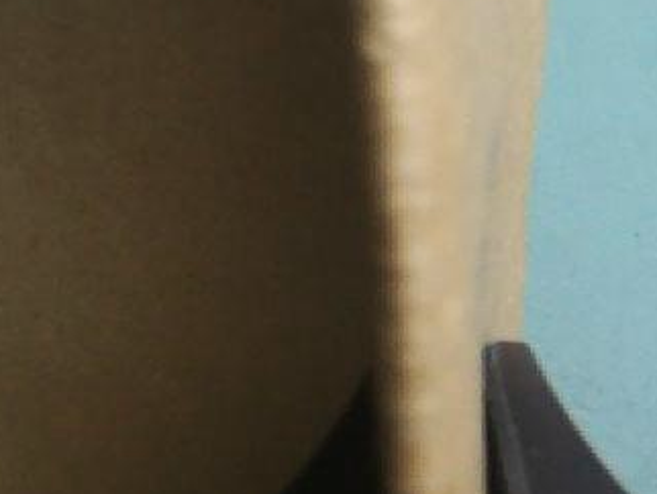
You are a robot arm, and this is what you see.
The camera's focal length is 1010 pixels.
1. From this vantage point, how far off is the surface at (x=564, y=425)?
The scene depth at the surface at (x=564, y=425) is 9.7 cm.
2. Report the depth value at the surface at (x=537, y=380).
Looking through the camera, the surface at (x=537, y=380) is about 10.7 cm away.
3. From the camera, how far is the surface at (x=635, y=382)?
The surface at (x=635, y=382) is at a depth of 40.1 cm.
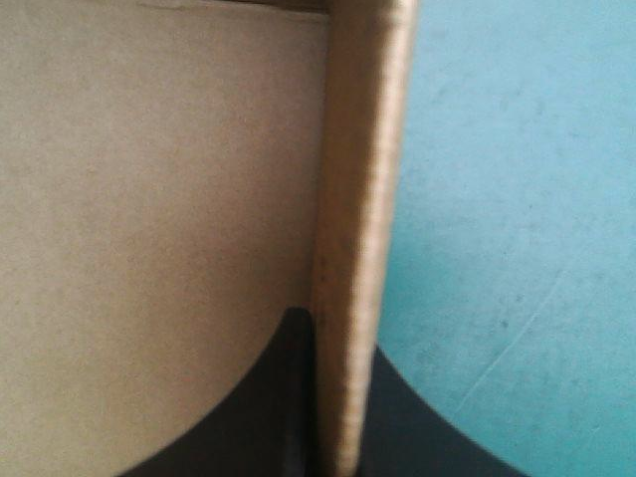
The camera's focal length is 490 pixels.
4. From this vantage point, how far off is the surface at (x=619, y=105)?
The scene depth at the surface at (x=619, y=105) is 14.2 cm.
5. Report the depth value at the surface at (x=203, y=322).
Looking through the camera, the surface at (x=203, y=322) is about 15.3 cm away.
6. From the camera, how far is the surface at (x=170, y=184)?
The surface at (x=170, y=184) is at a depth of 14.2 cm.
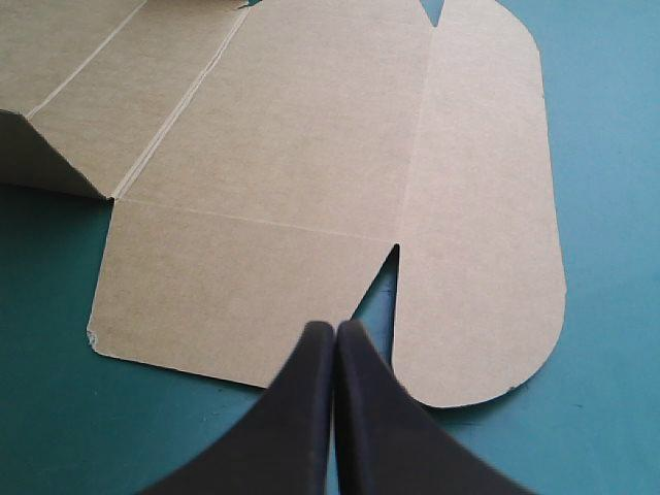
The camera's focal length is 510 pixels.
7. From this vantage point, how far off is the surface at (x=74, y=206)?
The scene depth at the surface at (x=74, y=206) is 32.2 cm.
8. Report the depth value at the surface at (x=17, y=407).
Looking through the camera, the surface at (x=17, y=407) is about 24.0 cm away.
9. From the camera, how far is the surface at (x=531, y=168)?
The surface at (x=531, y=168) is at a depth of 37.1 cm.
